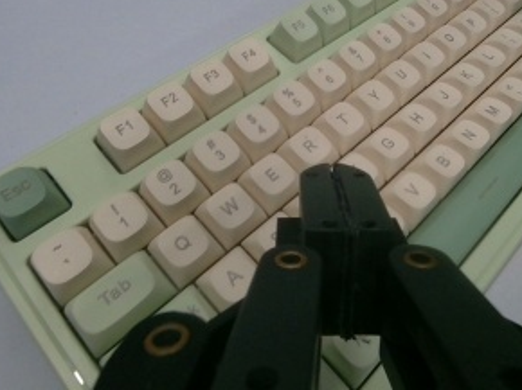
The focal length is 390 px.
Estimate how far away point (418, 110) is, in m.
0.16
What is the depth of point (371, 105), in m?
0.16
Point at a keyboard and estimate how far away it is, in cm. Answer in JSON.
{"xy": [447, 76], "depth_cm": 17.4}
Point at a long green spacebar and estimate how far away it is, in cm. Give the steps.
Pixel: (450, 232)
Endpoints: (476, 166), (512, 199)
Size in the image = √((512 - 476)² + (199 - 166)²) = 49 px
Physical size ≈ 1.7 cm
Depth = focal length × physical size / size in the image = 390 × 1.7 / 49 = 13.5 cm
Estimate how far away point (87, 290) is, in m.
0.11
